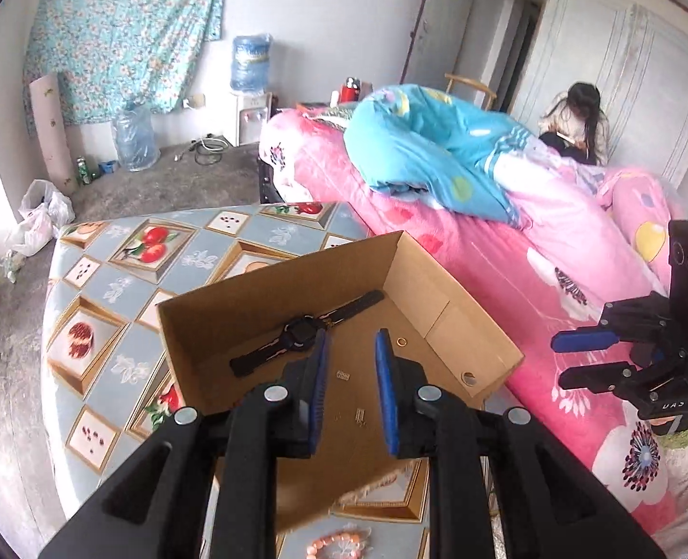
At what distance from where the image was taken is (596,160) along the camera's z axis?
1103 mm

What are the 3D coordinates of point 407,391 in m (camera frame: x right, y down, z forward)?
(0.019, 0.034, 0.083)

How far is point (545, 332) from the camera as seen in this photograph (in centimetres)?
37.8

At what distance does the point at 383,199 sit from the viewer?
0.558 meters

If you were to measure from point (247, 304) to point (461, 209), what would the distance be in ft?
1.447

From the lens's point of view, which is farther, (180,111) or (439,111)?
(180,111)

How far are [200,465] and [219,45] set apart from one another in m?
2.108

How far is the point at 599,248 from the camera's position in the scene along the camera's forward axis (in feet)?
1.343

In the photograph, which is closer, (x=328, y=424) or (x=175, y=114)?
(x=328, y=424)

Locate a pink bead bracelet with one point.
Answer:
[333,544]

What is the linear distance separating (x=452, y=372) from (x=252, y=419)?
1.136ft

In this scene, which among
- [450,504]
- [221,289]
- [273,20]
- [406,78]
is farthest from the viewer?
[406,78]

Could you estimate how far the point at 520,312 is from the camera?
0.400 meters

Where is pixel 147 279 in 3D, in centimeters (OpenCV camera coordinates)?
(-29.8, 0.4, 37.5)

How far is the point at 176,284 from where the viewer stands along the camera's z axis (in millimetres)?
383

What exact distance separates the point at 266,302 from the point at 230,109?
1829mm

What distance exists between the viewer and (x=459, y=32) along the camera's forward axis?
6.335 feet

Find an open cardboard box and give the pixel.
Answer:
(273, 292)

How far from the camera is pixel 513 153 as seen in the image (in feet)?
1.876
